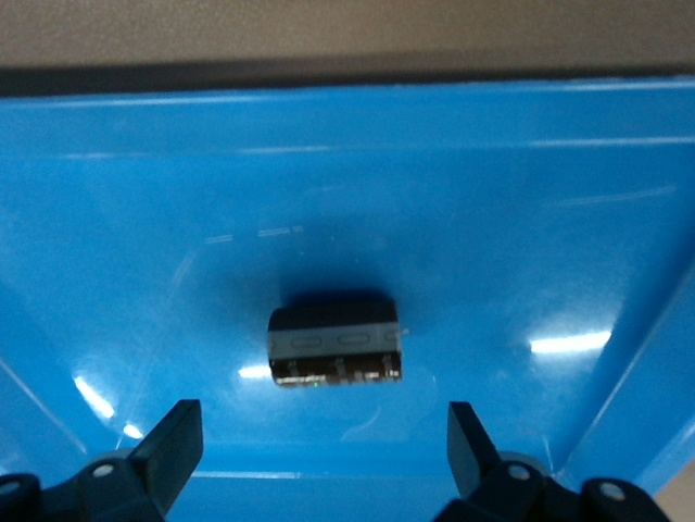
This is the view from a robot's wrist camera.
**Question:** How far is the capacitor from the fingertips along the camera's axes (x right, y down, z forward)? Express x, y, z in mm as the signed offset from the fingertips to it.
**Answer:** (5, -35, -23)

